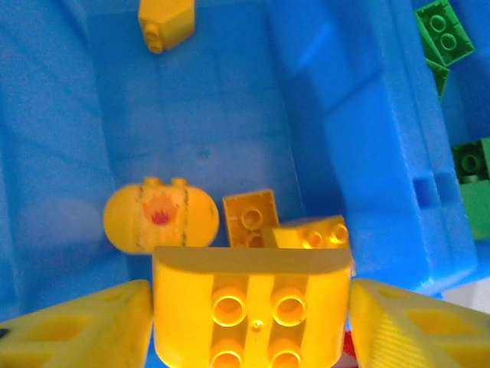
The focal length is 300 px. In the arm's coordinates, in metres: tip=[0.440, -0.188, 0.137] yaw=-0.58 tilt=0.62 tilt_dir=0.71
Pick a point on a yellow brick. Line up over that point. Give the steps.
Yellow brick: at (235, 307)
Where the gripper would land: (250, 295)
Gap right in the picture ~ -0.005 m
Gap up in the picture ~ -0.001 m
Picture right, in the arm's axes = (cos(yaw), sin(yaw)) = (cos(-0.58), sin(-0.58)) = (0.836, -0.548)
Picture up, in the arm's axes = (-sin(yaw), cos(yaw)) = (0.548, 0.836)
Move = gap right * picture right + gap up * picture up = -0.005 * (0.836, -0.548) + (-0.001) * (0.548, 0.836) = (-0.005, 0.002) m
New position = tip + move = (0.440, -0.188) + (-0.005, 0.002) = (0.435, -0.186) m
Length of the move = sqrt((-0.005)**2 + 0.002**2) = 0.005 m
Lined up before moving (within 0.02 m)? 0.005 < 0.02, so yes
